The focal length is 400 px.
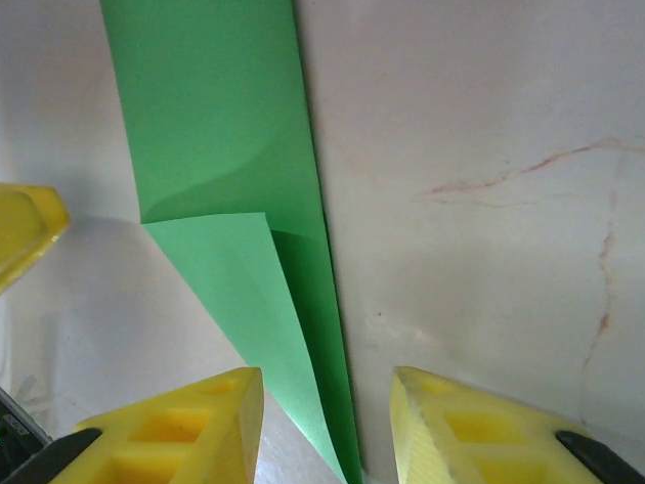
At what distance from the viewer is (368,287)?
11.2 cm

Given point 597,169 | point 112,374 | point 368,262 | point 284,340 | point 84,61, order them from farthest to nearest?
point 112,374, point 84,61, point 284,340, point 368,262, point 597,169

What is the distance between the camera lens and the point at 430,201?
0.097 m

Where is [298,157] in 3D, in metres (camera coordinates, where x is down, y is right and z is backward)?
(-0.025, -0.007, -0.117)

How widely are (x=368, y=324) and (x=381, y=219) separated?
0.031 m

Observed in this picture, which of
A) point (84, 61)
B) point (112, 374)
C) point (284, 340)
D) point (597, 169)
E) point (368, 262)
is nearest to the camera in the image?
point (597, 169)

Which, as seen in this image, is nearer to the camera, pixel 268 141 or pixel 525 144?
pixel 525 144

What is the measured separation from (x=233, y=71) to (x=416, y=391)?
10.6 centimetres

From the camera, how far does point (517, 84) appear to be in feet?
0.267

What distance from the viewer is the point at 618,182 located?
0.245 ft

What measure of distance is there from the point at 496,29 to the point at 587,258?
50 millimetres

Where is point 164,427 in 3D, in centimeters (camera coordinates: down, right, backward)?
(3.4, -2.9, -7.2)

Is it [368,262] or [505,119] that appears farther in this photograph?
[368,262]

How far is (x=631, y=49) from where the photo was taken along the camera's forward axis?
7.0cm

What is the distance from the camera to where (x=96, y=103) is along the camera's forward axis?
0.179 metres

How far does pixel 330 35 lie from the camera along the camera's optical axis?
0.104 metres

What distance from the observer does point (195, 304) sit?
163mm

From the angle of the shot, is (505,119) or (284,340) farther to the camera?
(284,340)

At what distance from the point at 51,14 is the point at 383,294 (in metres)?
0.203

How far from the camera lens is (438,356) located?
10.3 centimetres

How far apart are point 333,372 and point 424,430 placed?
0.198ft

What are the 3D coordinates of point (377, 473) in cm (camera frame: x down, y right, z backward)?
(7.1, 1.7, -12.3)
